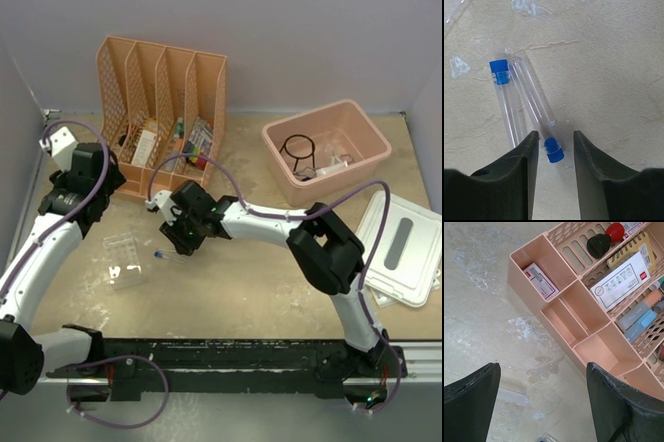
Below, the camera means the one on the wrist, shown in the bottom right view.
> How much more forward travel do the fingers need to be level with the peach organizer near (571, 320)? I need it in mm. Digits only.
151
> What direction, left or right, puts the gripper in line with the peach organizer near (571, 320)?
right
